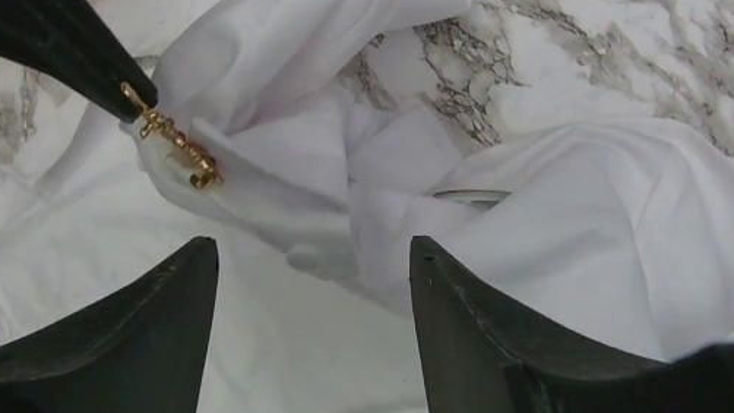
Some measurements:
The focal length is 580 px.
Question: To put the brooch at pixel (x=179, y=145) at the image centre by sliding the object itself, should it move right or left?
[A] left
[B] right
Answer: [B]

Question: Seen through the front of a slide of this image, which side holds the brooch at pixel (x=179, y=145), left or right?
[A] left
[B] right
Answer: [A]

